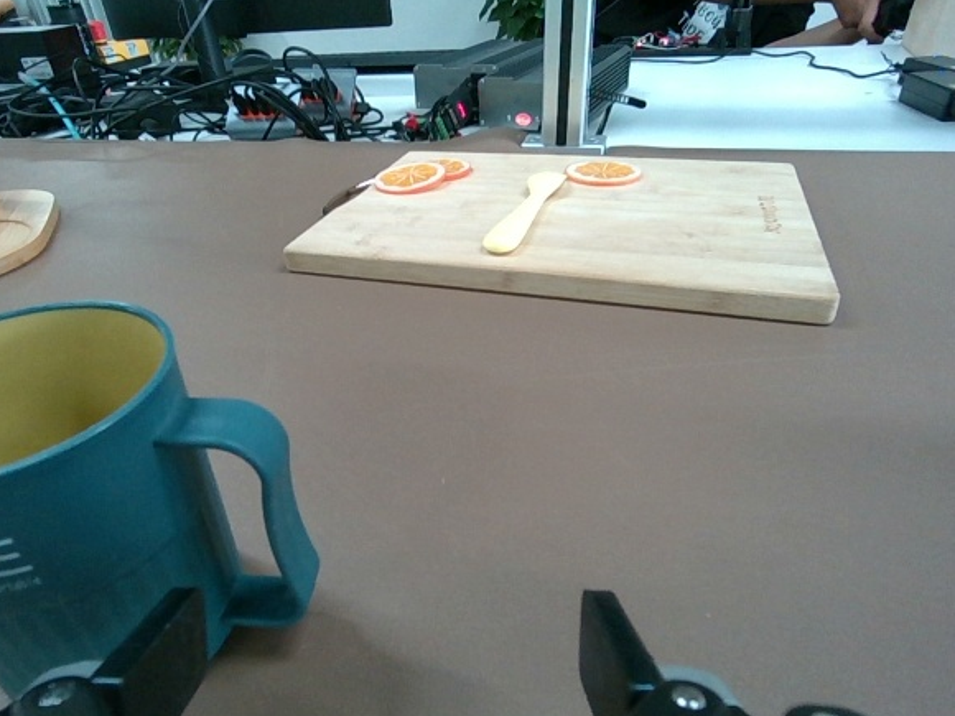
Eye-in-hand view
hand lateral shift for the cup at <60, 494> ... left: 70 mm
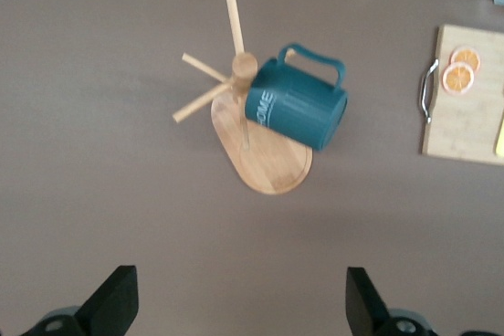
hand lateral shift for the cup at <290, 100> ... right: 39 mm
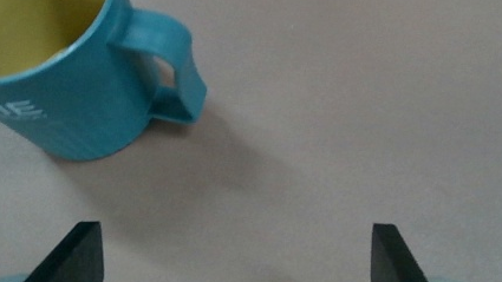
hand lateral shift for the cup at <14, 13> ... left: 111 mm
